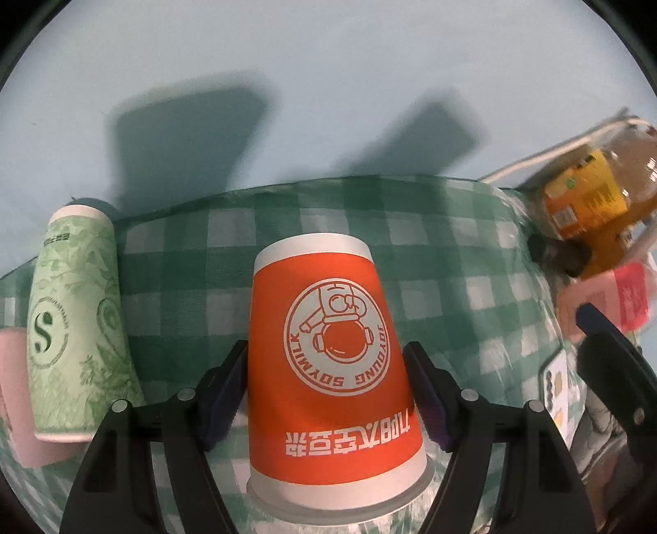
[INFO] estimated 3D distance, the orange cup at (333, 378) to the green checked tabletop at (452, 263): 0.17 m
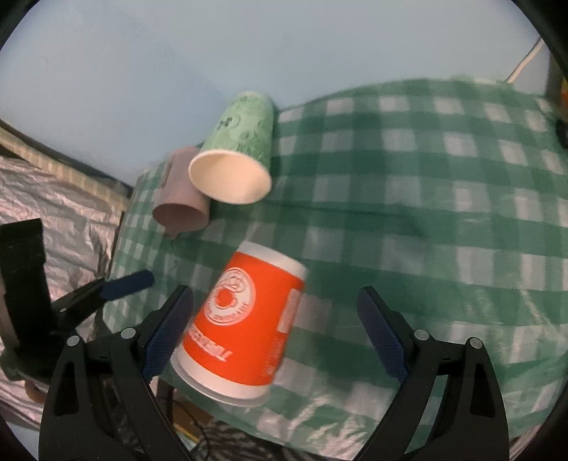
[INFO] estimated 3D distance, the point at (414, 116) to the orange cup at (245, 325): 0.25 m
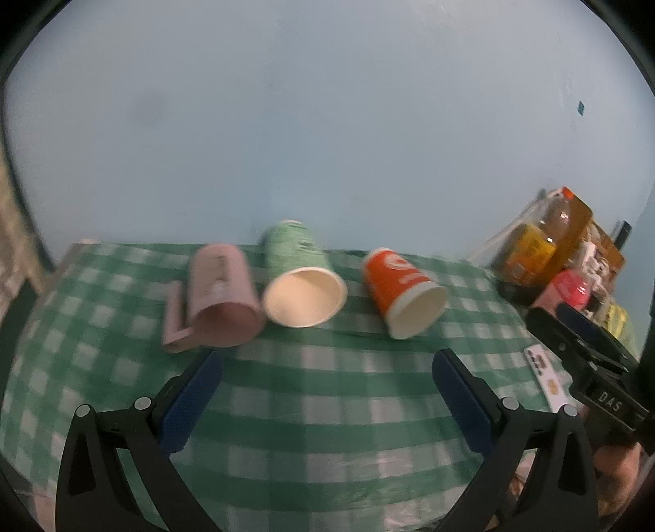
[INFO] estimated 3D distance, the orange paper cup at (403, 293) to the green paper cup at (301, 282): 0.13 m
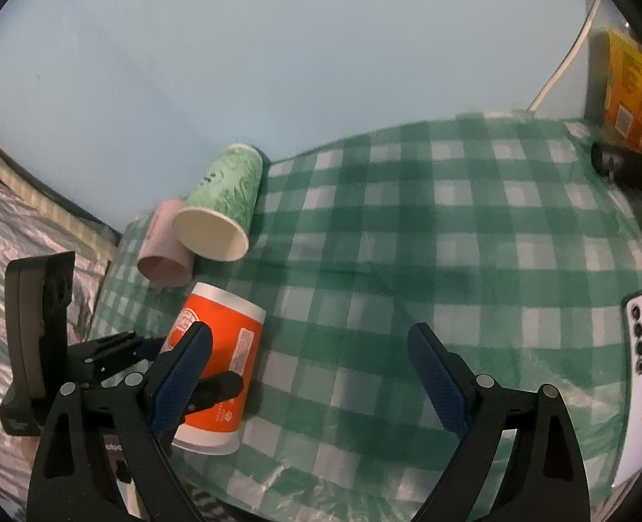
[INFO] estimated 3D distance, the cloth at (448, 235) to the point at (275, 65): 0.23 m
